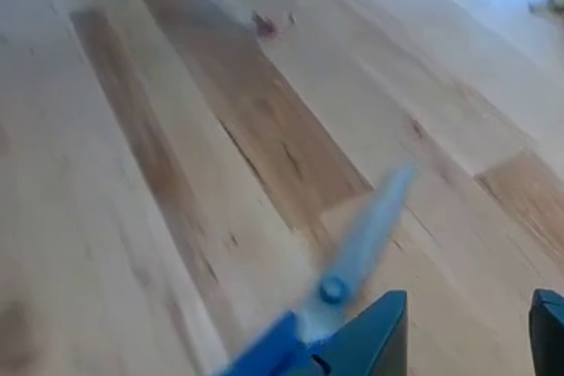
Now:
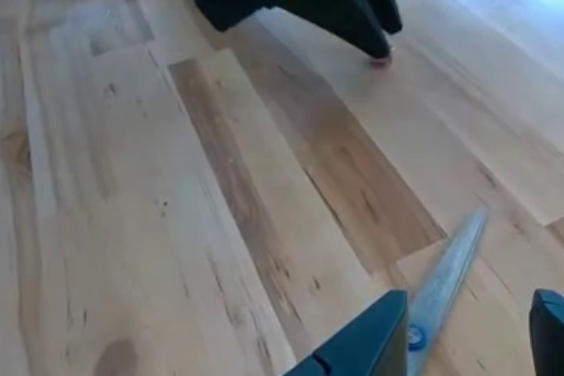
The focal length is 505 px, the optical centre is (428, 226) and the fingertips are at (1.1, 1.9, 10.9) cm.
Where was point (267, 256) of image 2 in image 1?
[180, 214]
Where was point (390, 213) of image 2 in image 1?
[313, 167]
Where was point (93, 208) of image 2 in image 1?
out of view
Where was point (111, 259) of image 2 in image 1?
out of view
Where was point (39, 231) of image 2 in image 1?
out of view
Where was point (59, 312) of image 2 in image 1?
out of view
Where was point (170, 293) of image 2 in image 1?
[69, 255]
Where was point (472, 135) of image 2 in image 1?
[400, 86]
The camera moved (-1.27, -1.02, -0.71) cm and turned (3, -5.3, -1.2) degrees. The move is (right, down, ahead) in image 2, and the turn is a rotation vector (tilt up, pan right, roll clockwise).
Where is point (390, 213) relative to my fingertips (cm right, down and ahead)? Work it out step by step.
Same point in image 1: (313, 167)
Lens distortion: small
Corrected for the turn = (313, 167) rotated by (-3, 5.3, 1.2) degrees = (363, 193)
Shift in x = 363 - 390 = -27 px
Pixels from centre = 363 - 428 = -65 px
Depth = (focal length * move right - pixels from centre * move ahead) / shift = (505 * (-1.27) - (-65) * (-0.71)) / (-27) = (-641.35 - 46.15) / (-27) = -687.5 / (-27) = 25.5 cm
Right of the camera = (x - centre x) * depth / focal length = (390 - 428) * 25.5 / 505 = -1.9 cm
Down from the camera = (y - centre y) * depth / focal length = (213 - 226) * 25.5 / 505 = -0.7 cm
Offset = (right, down, depth) - fingertips = (-1.9, -0.7, 25.5) - (1.1, 1.9, 10.9) = (-3.0, -2.6, 14.6) cm
Between the fingers? no
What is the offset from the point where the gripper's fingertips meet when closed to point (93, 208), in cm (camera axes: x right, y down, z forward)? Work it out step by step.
Same point in image 1: out of view, so can't triangulate
Depth ≈ 26.0 cm
Right of the camera ≈ -17.5 cm
Down from the camera ≈ -0.9 cm
Offset = (right, down, depth) - fingertips = (-17.5, -0.9, 26.0) - (1.1, 1.9, 10.9) = (-18.6, -2.8, 15.1) cm
Between the fingers? no
